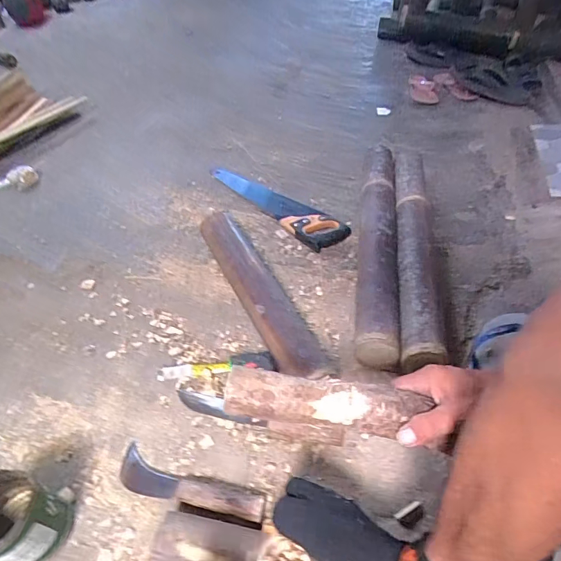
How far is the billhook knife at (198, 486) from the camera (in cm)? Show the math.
Edges: (121, 462), (265, 517)
Physical span across the view ≈ 22.9 cm
Apparent span = √((265 - 121)² + (517 - 462)²) = 154 px
Focal length ≈ 410 px
Depth = focal length × physical span / apparent span = 410 × 22.9 / 154 = 61.0 cm
